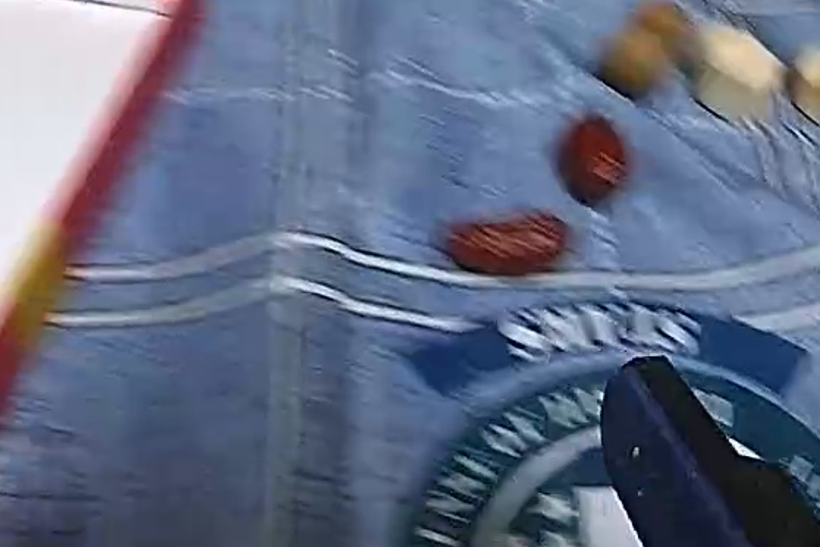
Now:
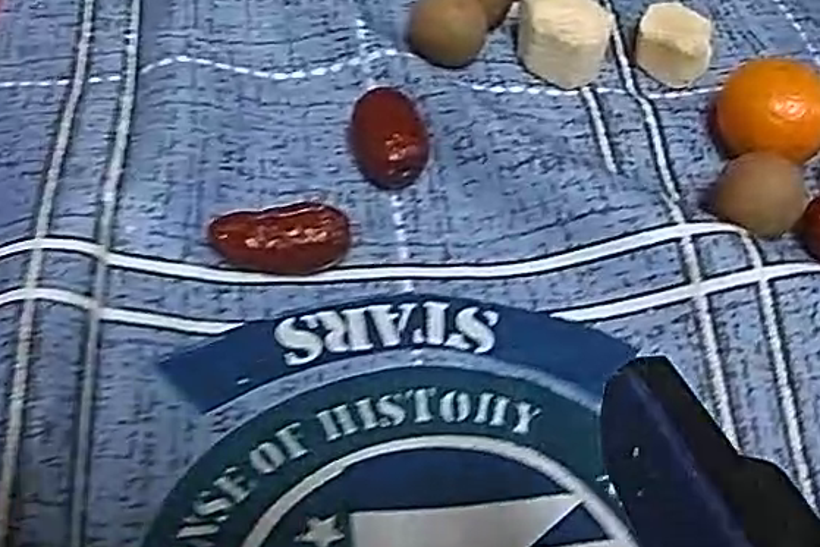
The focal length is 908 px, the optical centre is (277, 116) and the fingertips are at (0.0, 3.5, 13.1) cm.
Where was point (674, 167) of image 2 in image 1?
out of view
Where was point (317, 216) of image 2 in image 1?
[545, 226]
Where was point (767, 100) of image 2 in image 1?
out of view
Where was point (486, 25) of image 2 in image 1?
[667, 62]
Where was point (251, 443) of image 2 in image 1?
[489, 427]
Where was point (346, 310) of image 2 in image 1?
[564, 311]
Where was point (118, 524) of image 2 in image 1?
[372, 497]
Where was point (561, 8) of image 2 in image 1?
[734, 50]
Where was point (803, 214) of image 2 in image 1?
out of view
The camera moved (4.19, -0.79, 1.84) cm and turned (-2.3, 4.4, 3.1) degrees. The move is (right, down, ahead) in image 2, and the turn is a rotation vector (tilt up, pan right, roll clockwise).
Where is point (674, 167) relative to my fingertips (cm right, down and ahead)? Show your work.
Same point in image 1: out of view, so can't triangulate
Estimated depth ≈ 23.2 cm
Right of the camera ≈ 10.9 cm
Down from the camera ≈ 1.4 cm
Offset = (right, down, depth) − fingertips = (10.9, 1.4, 23.2) − (0.0, 3.5, 13.1) = (10.9, -2.1, 10.1) cm
Would closing now pinch that exact spot? no
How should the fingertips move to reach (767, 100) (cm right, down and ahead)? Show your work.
Same point in image 1: out of view, so can't triangulate
Estimated depth ≈ 21.8 cm
Right of the camera ≈ 13.2 cm
Down from the camera ≈ -0.4 cm
Offset = (right, down, depth) − fingertips = (13.2, -0.4, 21.8) − (0.0, 3.5, 13.1) = (13.2, -3.9, 8.7) cm
Would closing now pinch that exact spot? no
